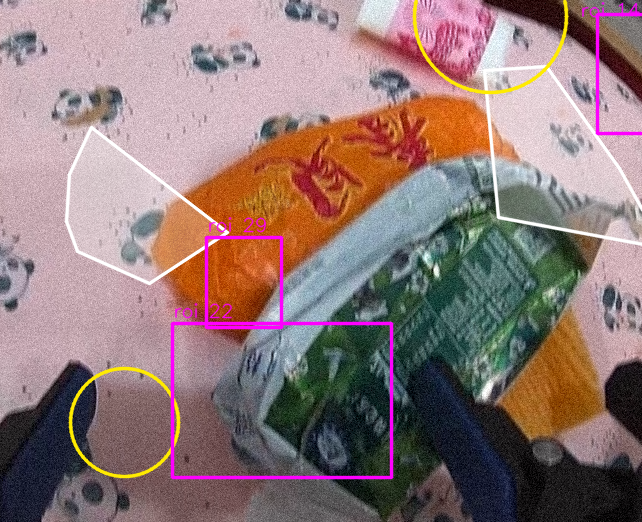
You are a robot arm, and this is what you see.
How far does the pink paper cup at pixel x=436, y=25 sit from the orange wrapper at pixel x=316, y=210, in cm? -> 15.7
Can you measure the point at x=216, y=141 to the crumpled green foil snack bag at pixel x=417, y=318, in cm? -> 11.4
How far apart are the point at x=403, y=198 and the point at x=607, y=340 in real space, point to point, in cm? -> 13.8
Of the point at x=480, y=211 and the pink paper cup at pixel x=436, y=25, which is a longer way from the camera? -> pink paper cup at pixel x=436, y=25
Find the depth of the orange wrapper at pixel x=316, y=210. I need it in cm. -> 13.4
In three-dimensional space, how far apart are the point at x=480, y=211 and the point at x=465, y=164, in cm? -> 1.6
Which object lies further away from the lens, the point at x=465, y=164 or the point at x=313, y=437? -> point at x=465, y=164
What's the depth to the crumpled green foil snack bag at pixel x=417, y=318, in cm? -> 12.7
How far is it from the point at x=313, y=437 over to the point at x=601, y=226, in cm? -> 10.7
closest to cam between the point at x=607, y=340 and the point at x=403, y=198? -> point at x=403, y=198
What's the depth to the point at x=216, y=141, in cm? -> 18.3
